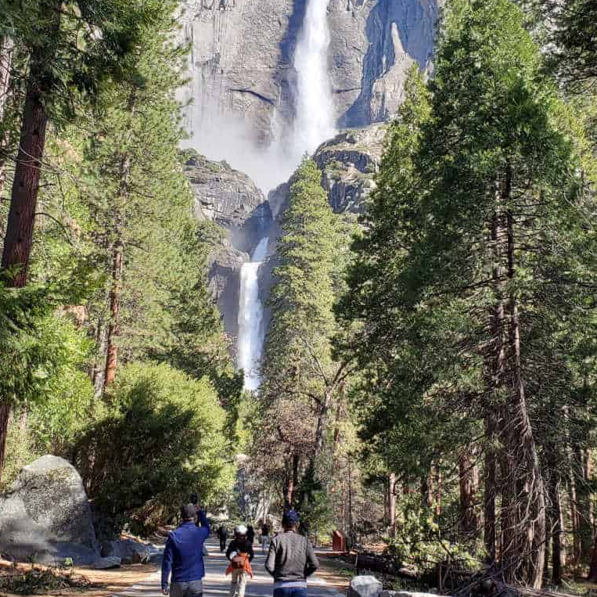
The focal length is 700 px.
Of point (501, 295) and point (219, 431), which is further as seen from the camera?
point (219, 431)

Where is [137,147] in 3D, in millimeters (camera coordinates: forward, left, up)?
(25007, 5894, 5521)

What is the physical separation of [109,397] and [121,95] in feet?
38.5

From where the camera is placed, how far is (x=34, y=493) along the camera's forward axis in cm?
1452

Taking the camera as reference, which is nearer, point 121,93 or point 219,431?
point 121,93

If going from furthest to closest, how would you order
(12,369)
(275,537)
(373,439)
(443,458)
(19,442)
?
(373,439) > (19,442) > (443,458) > (12,369) > (275,537)

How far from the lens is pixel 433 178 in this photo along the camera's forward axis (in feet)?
51.4

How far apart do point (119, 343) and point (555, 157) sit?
17087 mm

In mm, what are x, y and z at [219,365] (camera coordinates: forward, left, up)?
(45519, 5120, -4270)

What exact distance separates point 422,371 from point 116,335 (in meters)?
14.3

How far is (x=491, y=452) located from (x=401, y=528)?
2473mm

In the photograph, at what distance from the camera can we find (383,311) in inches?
829

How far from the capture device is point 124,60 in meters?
9.59

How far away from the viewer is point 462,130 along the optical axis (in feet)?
48.0

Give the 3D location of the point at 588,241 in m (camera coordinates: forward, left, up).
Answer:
(12.79, -5.24, 1.05)

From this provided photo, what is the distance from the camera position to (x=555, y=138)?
1327cm

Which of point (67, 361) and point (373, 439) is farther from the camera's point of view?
point (373, 439)

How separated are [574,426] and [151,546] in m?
12.2

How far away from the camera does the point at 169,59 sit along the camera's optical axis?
22.8 m

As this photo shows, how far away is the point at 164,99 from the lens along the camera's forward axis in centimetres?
2555

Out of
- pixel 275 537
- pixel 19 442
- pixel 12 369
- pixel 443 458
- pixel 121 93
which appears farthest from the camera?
pixel 19 442

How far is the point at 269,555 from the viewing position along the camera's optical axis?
659 cm

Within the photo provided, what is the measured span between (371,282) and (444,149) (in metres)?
8.60
